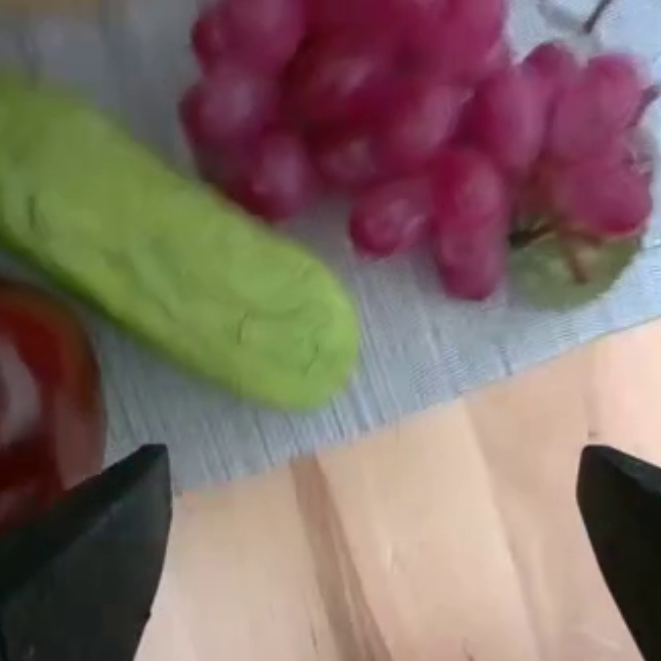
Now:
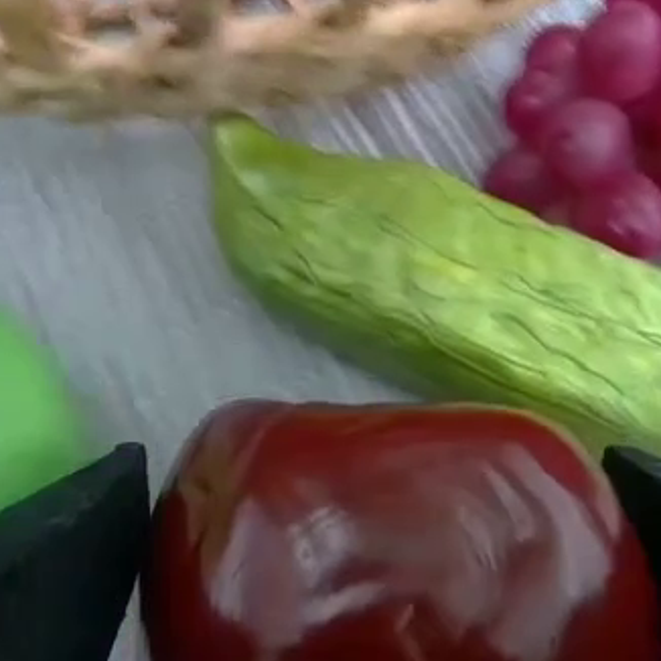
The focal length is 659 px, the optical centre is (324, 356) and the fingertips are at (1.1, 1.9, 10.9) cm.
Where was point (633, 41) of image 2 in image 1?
[265, 21]
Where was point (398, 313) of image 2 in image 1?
[22, 238]
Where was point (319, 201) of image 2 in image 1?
out of view
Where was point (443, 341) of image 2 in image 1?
[58, 269]
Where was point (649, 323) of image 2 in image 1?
[235, 282]
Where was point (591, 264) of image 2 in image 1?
[200, 222]
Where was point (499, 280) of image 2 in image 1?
[115, 224]
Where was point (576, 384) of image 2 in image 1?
[159, 325]
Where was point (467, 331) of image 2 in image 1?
[78, 265]
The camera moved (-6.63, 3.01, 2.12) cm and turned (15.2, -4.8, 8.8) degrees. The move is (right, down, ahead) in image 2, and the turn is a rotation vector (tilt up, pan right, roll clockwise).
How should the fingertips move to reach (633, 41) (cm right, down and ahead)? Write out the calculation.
Same point in image 1: (265, 21)
Lens distortion: small
Without the rotation = (265, 21) rotated by (-15.2, 4.8, -8.8) degrees = (290, 227)
Parallax in x = 290 − 633 = -343 px
Pixels from centre = 290 − 324 = -34 px
Depth = (focal length × move right − pixels from centre × move ahead) ÷ parallax = (659 × (-6.63) − (-34) × 2.12) ÷ (-343) = (-4369.17 − (-72.08)) ÷ (-343) = -4297.09 ÷ (-343) = 12.5 cm
Right of the camera = (x − centre x) × depth ÷ focal length = (633 − 324) × 12.5 ÷ 659 = 5.9 cm
Down from the camera = (y − centre y) × depth ÷ focal length = (41 − 356) × 12.5 ÷ 659 = -6.0 cm
From the fingertips = (right, down, depth) − fingertips = (5.9, -6.0, 12.5) − (1.1, 1.9, 10.9) = (4.8, -7.9, 1.6) cm
Is that point where the fingertips would close? no
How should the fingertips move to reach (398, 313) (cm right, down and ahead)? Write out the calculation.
Same point in image 1: (22, 238)
Lens distortion: small
Without the rotation = (22, 238) rotated by (-15.2, 4.8, -8.8) degrees = (87, 456)
Parallax in x = 87 − 398 = -311 px
Pixels from centre = 87 − 324 = -237 px
Depth = (focal length × move right − pixels from centre × move ahead) ÷ parallax = (659 × (-6.63) − (-237) × 2.12) ÷ (-311) = (-4369.17 − (-502.44)) ÷ (-311) = -3866.73 ÷ (-311) = 12.4 cm
Right of the camera = (x − centre x) × depth ÷ focal length = (398 − 324) × 12.4 ÷ 659 = 1.4 cm
Down from the camera = (y − centre y) × depth ÷ focal length = (313 − 356) × 12.4 ÷ 659 = -0.8 cm
From the fingertips = (right, down, depth) − fingertips = (1.4, -0.8, 12.4) − (1.1, 1.9, 10.9) = (0.3, -2.7, 1.5) cm
Is that point where the fingertips would close? no
